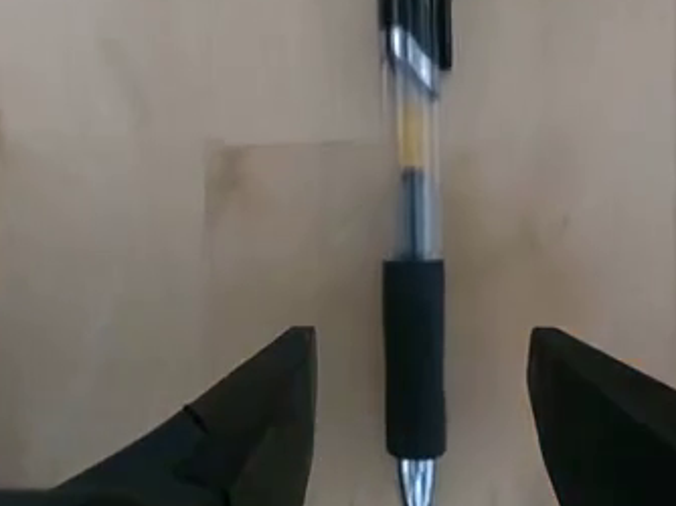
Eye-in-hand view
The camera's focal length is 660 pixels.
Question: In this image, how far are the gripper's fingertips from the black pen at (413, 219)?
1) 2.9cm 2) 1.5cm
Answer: 1

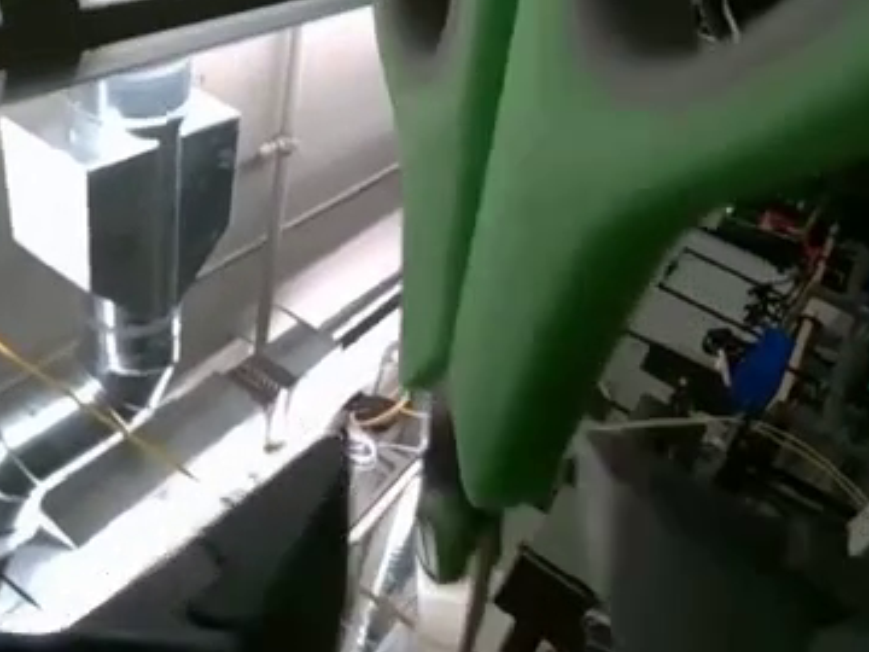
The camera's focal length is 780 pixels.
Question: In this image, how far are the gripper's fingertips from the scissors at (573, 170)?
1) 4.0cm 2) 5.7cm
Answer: 2

